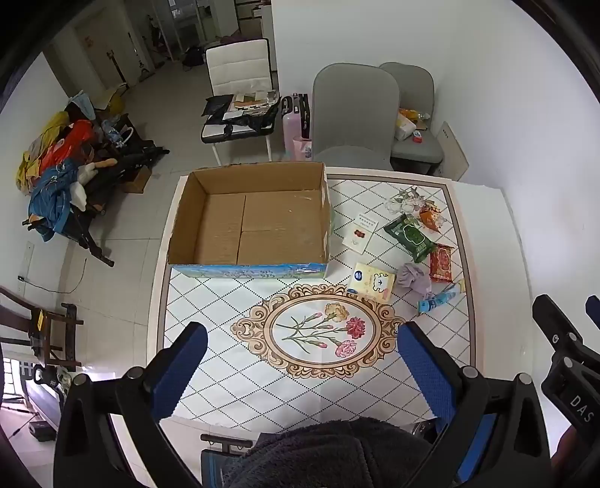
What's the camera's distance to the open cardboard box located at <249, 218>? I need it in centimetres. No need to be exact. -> 58 cm.
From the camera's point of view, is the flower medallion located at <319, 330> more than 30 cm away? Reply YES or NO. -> YES
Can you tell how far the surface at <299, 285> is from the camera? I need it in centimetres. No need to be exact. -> Roughly 52 cm.
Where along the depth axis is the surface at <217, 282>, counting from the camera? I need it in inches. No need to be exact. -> That's 21 in.
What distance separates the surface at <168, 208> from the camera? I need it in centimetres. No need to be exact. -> Estimated at 147 cm.
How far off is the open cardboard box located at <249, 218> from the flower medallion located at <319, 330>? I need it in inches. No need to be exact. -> Roughly 13 in.
